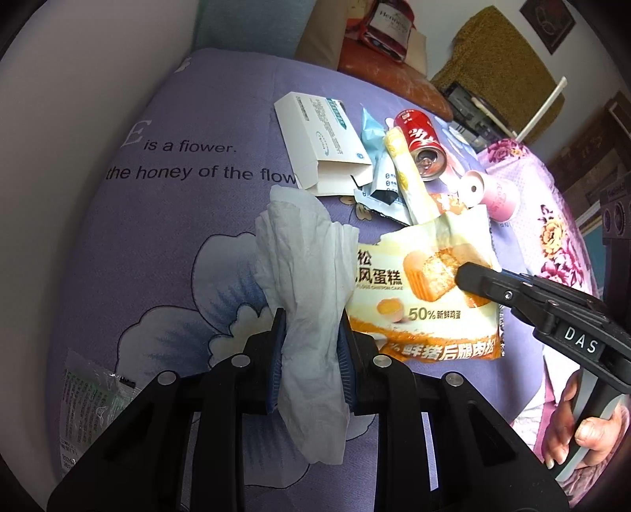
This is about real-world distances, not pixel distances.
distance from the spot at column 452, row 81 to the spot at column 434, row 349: 1.729 metres
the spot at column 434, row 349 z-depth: 0.119 metres
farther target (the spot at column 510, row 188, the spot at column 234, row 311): The spot at column 510, row 188
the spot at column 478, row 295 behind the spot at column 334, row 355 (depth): 0.024 metres
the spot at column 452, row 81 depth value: 1.048 metres
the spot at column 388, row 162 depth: 0.195 metres
